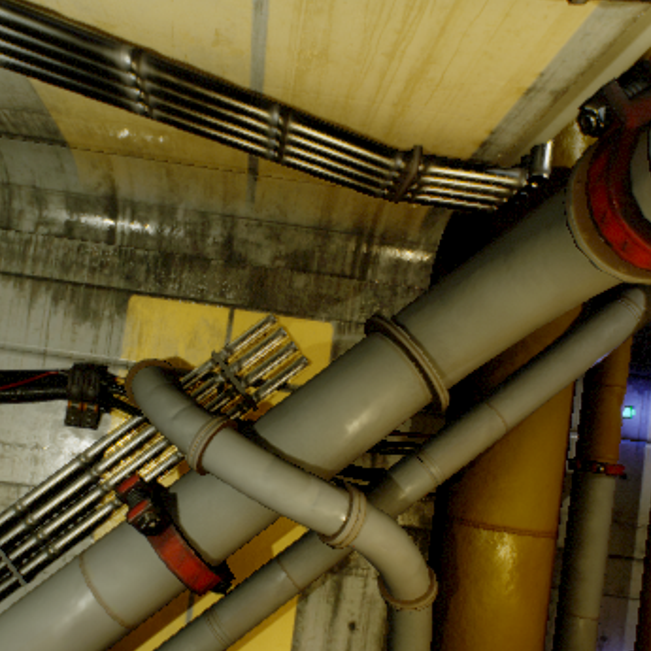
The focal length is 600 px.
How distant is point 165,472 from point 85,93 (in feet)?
6.82

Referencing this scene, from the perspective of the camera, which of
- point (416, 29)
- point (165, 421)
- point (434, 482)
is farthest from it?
point (434, 482)

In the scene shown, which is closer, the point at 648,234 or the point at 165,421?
the point at 648,234

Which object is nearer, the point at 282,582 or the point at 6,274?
the point at 282,582

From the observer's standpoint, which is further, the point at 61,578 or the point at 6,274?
the point at 6,274

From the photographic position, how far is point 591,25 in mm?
2222

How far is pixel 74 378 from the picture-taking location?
11.5ft

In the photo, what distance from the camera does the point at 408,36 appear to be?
92.0 inches

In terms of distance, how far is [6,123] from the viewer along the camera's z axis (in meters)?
3.24

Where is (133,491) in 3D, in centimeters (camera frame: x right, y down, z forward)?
(-96, 83, 284)

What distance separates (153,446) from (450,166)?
224 centimetres

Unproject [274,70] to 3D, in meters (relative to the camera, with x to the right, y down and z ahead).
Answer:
(-0.23, -1.00, 2.59)

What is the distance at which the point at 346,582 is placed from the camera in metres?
3.63

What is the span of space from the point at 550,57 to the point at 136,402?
2453mm

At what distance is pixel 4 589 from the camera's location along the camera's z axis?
10.7 ft

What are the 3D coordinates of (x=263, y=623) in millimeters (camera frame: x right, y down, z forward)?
(-390, 1860, 3515)

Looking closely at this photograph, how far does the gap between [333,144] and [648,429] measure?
3.22 m

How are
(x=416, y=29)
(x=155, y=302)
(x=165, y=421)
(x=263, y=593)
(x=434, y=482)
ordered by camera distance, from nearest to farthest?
(x=416, y=29) → (x=165, y=421) → (x=263, y=593) → (x=434, y=482) → (x=155, y=302)

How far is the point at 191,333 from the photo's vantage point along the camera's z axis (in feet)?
12.4

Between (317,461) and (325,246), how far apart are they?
1.48 meters

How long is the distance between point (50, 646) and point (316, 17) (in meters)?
2.96

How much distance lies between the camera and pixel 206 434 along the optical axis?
2814 mm

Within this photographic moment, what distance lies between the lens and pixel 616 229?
2.42 m
